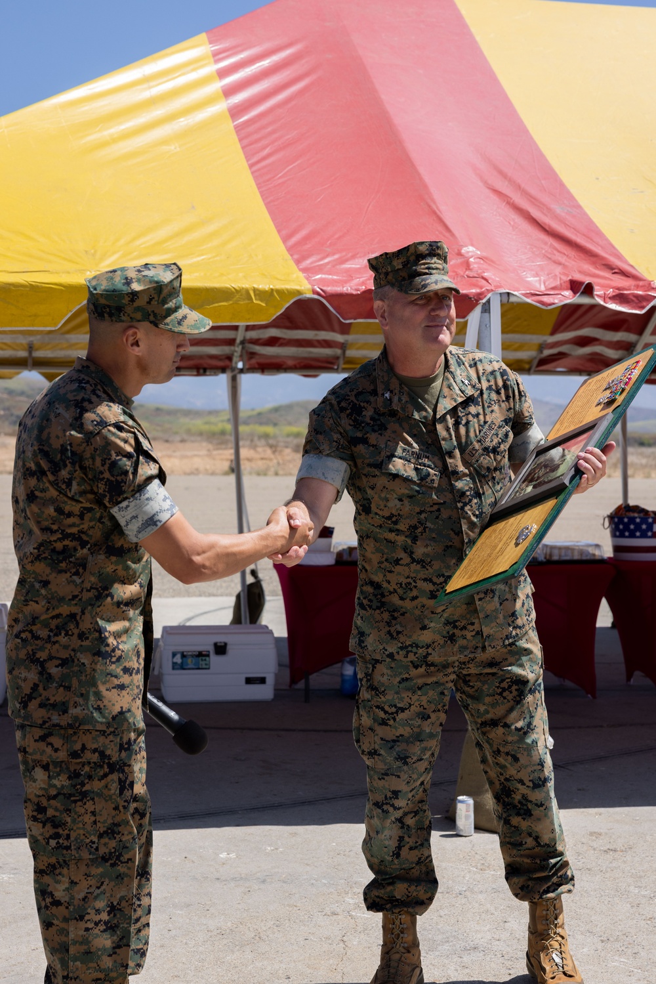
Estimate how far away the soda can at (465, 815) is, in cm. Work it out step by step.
Edge pixels: (464, 795), (464, 836)
Actual size: about 16.4 cm
Size in pixels = 836 - 795 = 41 px
Focal length: about 1000 px
Distance = focal length * actual size / size in pixels = 1000 * 16.4 / 41 = 400.0 cm
